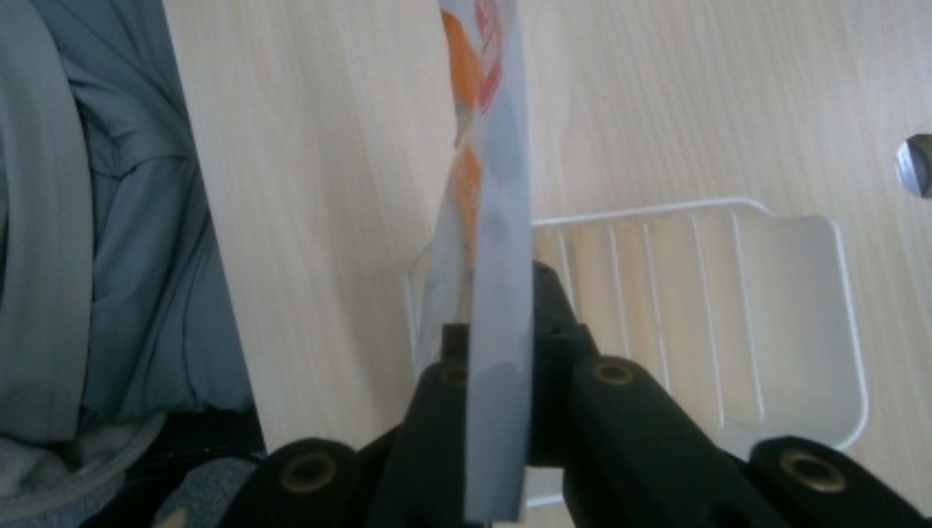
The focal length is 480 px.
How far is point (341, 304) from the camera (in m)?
0.319
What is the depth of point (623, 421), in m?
0.063
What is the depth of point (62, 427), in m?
0.379
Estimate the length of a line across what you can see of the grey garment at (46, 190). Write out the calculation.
Physical size ≈ 31.5 cm
Opposite edges: (46, 31), (46, 443)
Size in pixels = 443 - 31 = 412 px
